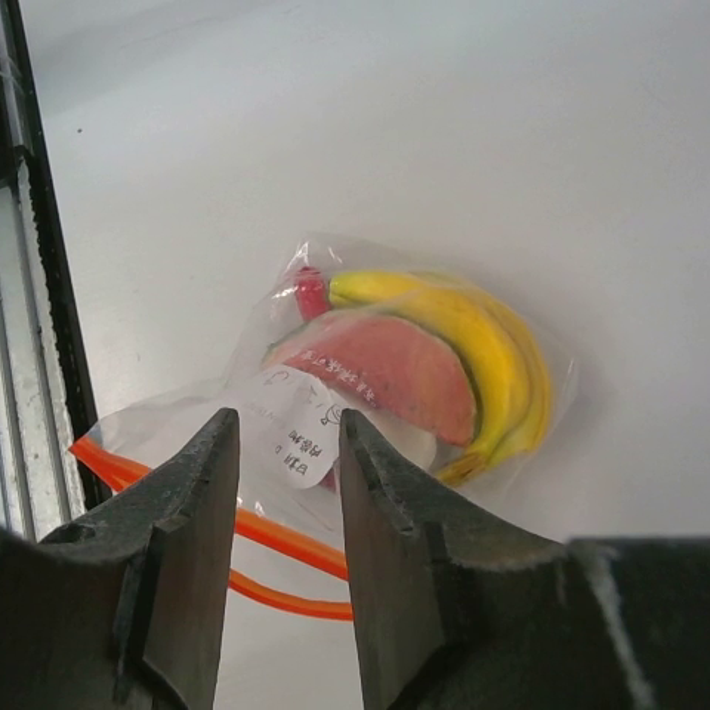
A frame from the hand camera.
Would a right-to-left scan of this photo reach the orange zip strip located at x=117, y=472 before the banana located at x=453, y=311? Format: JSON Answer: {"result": "no"}
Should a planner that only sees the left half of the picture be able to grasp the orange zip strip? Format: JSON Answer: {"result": "yes"}
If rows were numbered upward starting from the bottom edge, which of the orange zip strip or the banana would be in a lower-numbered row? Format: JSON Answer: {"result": "the orange zip strip"}
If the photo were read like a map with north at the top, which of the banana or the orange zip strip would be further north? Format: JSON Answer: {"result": "the banana"}
